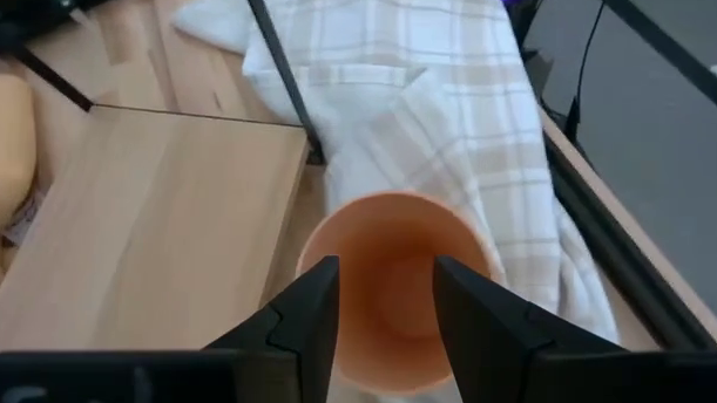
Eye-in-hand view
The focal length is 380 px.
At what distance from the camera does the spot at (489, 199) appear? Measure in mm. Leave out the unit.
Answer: 251
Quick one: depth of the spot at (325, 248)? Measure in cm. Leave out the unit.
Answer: 16.6
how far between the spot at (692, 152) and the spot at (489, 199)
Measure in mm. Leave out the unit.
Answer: 1225
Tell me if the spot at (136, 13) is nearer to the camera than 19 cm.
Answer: no
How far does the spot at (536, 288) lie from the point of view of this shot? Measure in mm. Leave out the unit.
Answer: 233
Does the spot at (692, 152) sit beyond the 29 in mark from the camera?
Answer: yes
